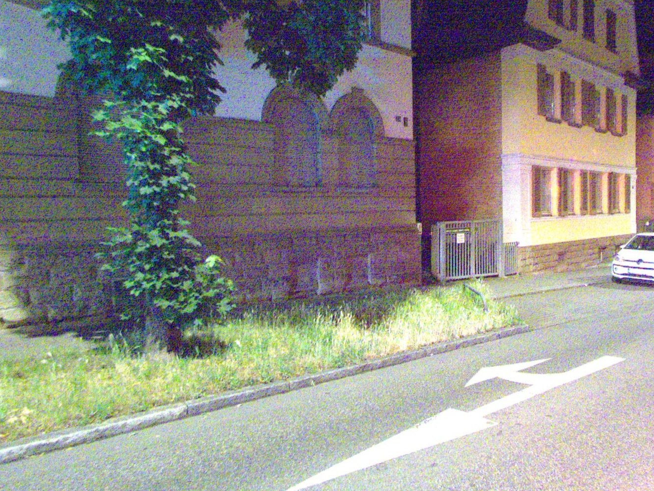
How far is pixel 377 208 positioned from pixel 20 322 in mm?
6796

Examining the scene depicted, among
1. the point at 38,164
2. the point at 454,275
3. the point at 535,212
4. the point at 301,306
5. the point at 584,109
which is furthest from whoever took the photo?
the point at 584,109

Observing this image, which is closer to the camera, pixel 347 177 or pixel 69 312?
pixel 69 312

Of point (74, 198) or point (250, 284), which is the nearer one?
point (74, 198)

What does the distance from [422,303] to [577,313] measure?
3318mm

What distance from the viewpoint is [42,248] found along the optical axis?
667cm

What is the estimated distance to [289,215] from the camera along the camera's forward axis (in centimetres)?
922

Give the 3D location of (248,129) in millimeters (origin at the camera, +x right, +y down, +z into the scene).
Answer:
(-1372, -1963, 8581)

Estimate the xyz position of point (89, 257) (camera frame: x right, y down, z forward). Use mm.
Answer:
(-3352, 156, 7011)

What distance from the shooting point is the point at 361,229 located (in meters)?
10.3

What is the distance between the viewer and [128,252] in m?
4.90

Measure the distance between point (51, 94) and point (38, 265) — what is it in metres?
2.24

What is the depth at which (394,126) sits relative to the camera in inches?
430

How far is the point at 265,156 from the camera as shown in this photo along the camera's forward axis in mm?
8798

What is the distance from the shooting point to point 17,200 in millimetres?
6487

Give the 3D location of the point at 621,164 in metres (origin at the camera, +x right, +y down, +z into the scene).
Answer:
(11.59, -3.06, 18.87)

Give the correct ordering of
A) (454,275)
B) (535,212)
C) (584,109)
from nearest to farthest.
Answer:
(454,275) → (535,212) → (584,109)

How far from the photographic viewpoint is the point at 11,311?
6474 millimetres

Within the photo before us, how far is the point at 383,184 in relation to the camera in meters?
10.8

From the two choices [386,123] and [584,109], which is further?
[584,109]

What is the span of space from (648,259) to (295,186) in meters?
10.4

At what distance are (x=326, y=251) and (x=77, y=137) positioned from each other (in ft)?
15.4

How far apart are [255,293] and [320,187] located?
238cm
